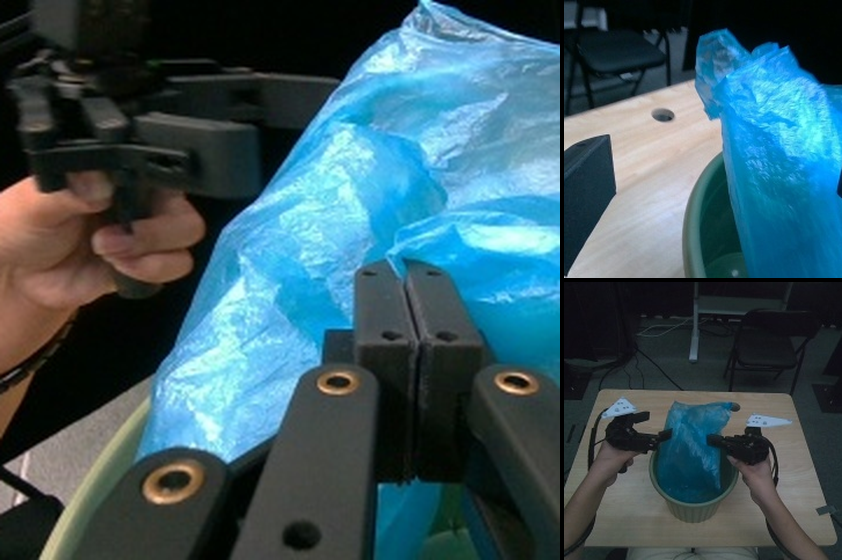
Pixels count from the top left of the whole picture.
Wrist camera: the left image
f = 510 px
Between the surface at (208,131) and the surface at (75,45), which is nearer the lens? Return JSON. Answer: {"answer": "surface at (208,131)"}
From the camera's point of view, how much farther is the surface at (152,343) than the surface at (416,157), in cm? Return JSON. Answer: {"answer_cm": 121}
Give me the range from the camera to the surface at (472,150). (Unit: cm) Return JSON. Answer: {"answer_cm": 16}
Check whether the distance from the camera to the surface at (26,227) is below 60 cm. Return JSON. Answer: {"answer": true}
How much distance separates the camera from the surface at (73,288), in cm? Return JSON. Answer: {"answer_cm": 30}
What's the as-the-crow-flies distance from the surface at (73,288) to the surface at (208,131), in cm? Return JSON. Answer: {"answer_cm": 17}
